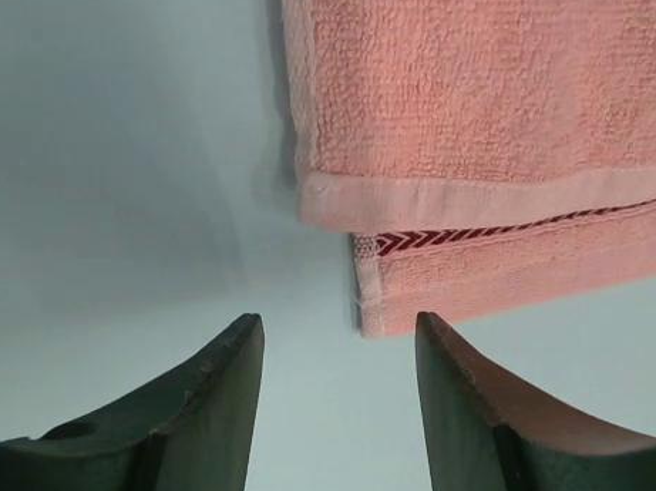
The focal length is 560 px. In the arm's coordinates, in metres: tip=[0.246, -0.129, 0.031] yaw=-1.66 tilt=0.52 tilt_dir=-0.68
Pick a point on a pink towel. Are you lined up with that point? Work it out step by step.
Pink towel: at (542, 103)
Where the gripper would land: (312, 281)
Offset right in the image ~ 0.067 m
Offset up in the image ~ 0.050 m
Image right, in the arm's axes = (cos(yaw), sin(yaw)) = (cos(-1.66), sin(-1.66)) = (-0.089, -0.996)
Image up, in the arm's axes = (-sin(yaw), cos(yaw)) = (0.996, -0.089)
Move = offset right * image right + offset up * image up = 0.067 * (-0.089, -0.996) + 0.050 * (0.996, -0.089) = (0.044, -0.071) m
Target = tip + move = (0.246, -0.129) + (0.044, -0.071) = (0.290, -0.200) m
Length of the move = sqrt(0.044**2 + (-0.071)**2) = 0.084 m
Lined up (within 0.02 m)? 0.084 >= 0.02, so no
